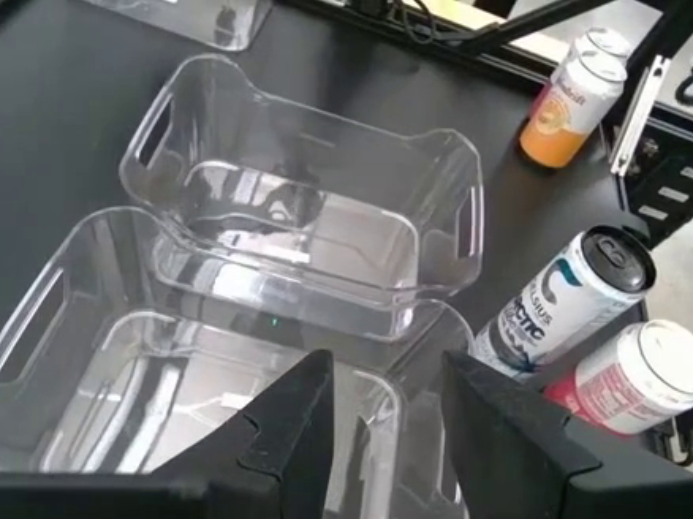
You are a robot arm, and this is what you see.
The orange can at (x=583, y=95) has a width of 65 mm.
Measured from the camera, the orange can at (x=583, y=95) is 546 mm away.
